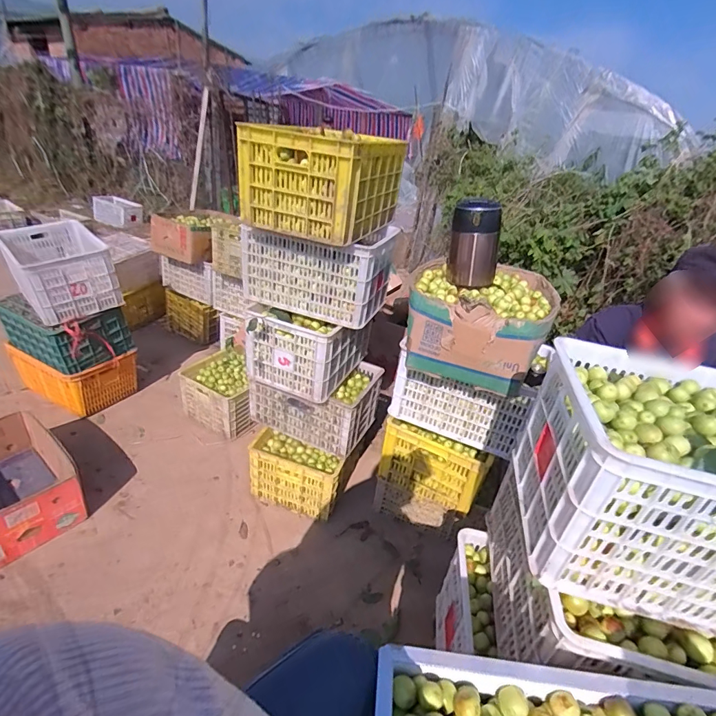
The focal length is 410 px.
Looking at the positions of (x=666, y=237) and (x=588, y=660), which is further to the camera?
(x=666, y=237)

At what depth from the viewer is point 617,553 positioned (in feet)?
1.932

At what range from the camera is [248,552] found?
1.570 meters

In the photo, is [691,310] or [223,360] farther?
[223,360]

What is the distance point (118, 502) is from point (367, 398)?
111.7 centimetres

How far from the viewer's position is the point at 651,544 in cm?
56.6

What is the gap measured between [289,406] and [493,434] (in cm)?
80.6

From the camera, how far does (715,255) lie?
1.196 m

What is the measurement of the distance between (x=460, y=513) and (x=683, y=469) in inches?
41.85

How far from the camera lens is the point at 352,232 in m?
1.214

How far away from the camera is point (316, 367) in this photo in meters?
1.441

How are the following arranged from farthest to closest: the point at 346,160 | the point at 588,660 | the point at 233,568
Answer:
the point at 233,568 > the point at 346,160 > the point at 588,660

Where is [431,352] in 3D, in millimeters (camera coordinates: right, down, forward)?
(209, -17, 1183)

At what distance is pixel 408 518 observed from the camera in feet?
5.665

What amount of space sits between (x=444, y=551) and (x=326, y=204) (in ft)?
4.284

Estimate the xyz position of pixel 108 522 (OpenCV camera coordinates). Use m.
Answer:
(-0.982, 0.646, 1.630)

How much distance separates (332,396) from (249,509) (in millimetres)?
624

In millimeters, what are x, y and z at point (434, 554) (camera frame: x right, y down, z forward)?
(289, 748, 1576)

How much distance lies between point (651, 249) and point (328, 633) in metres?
2.561

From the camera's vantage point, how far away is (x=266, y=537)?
1625mm

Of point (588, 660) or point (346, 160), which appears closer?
point (588, 660)

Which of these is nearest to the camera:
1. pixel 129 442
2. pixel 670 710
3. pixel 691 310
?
pixel 670 710

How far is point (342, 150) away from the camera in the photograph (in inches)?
42.54
